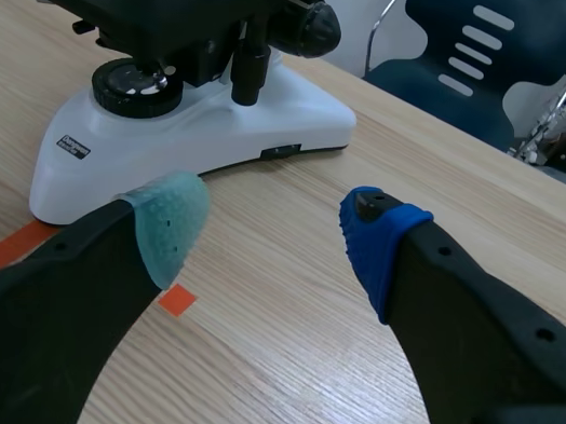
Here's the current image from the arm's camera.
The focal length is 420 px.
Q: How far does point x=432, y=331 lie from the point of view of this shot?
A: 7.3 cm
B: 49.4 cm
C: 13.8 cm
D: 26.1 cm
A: A: 7.3 cm
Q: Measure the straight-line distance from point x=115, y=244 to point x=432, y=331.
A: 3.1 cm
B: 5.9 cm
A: B: 5.9 cm
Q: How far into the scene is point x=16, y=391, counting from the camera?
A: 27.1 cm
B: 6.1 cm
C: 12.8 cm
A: B: 6.1 cm
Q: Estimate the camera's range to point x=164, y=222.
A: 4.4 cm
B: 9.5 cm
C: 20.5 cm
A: B: 9.5 cm
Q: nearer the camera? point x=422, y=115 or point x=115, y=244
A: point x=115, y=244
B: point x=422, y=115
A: A: point x=115, y=244
